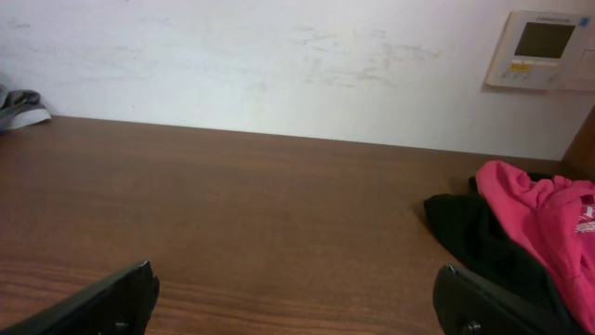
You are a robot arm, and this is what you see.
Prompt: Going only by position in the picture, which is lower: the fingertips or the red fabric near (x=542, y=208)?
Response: The fingertips

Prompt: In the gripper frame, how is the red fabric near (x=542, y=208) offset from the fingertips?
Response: Right: 12.0 inches, down: 5.1 inches, forward: 9.6 inches

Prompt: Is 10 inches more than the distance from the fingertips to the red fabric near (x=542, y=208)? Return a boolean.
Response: False

